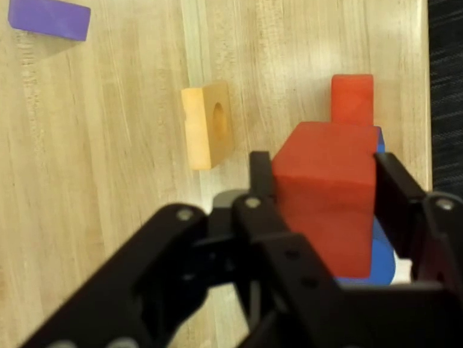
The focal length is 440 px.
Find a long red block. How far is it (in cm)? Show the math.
Location: (352, 98)
Endpoints: (331, 99), (373, 99)
Apparent span = 373 − 331 = 42 px
True span ≈ 3.7 cm
Distance = focal length × true span / apparent span = 440 × 3.7 / 42 = 38.8 cm
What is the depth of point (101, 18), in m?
0.48
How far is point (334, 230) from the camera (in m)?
0.15
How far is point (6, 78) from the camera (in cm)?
53.2
